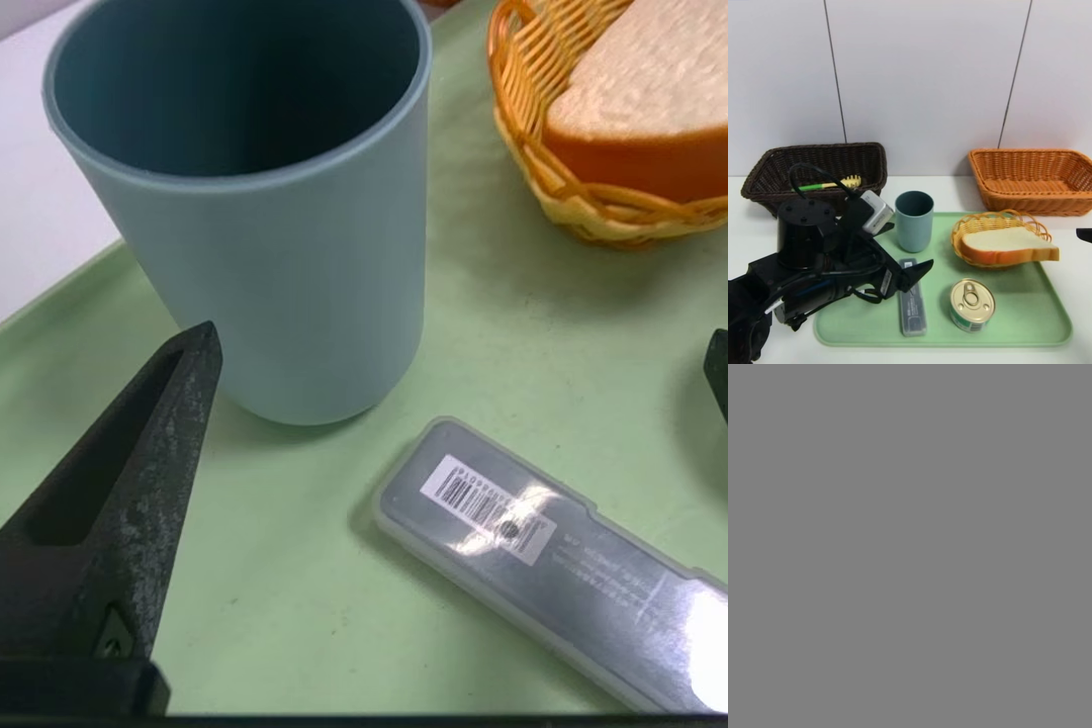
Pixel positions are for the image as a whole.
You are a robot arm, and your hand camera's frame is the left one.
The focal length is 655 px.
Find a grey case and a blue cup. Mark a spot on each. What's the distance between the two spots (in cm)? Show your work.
Grey case: pixel (603, 582), depth ≈ 15.8 cm
Blue cup: pixel (270, 191), depth ≈ 10.5 cm
Offset in the image plane ≈ 10.6 cm
Depth offset = 15.8 - 10.5 = 5.3 cm
Distance = √(offset in the image plane² + depth offset²) = √(10.6² + 5.3²) = 11.9 cm
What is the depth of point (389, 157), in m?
0.114
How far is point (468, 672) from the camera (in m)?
0.161
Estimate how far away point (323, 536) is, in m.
0.180
